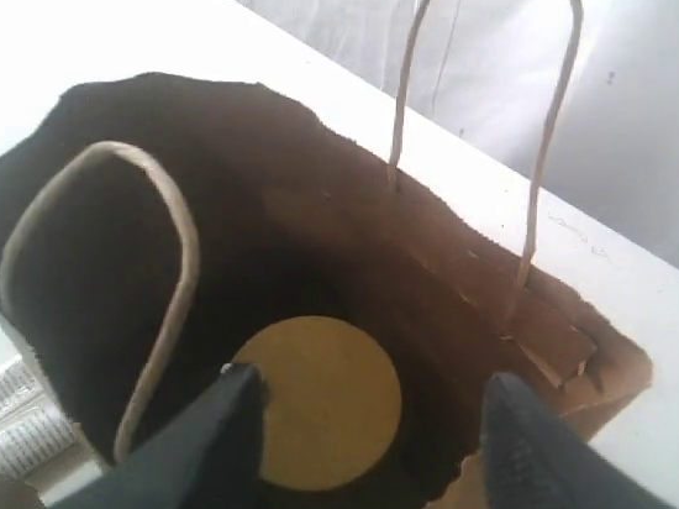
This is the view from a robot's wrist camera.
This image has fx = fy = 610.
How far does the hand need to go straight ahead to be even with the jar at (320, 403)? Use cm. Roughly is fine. About 16 centimetres.
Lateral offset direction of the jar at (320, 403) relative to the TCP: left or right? Left.
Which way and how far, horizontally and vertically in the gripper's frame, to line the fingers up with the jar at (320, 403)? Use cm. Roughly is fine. 3 centimetres left, 11 centimetres down.
